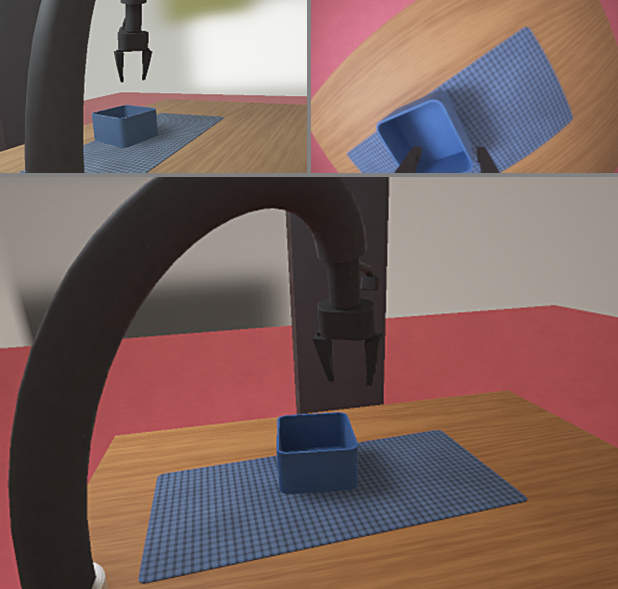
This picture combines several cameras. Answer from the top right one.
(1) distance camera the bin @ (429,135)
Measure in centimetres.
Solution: 30.9 cm.
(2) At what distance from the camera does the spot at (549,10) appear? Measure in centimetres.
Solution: 27.8 cm.
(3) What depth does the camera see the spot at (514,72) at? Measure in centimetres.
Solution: 29.5 cm.
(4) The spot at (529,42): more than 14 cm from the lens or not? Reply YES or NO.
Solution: YES.
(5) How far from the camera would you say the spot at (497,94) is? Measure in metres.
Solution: 0.301 m.
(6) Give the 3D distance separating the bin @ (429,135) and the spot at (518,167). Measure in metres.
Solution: 0.230 m.
